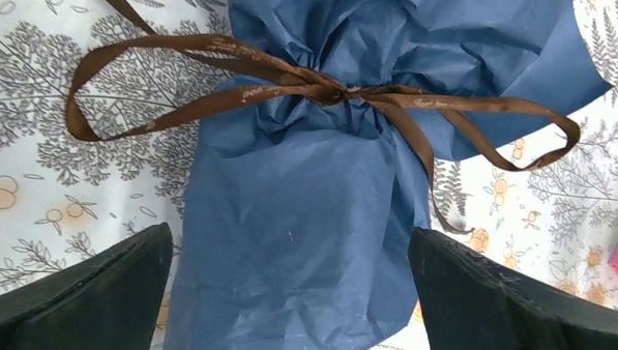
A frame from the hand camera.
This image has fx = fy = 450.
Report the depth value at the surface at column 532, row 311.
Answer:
about 78 mm
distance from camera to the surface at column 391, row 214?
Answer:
about 218 mm
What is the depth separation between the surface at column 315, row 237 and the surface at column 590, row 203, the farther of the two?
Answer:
about 198 mm
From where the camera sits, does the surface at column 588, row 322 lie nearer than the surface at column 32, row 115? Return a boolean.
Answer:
true
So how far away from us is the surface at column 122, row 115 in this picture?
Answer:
about 213 mm
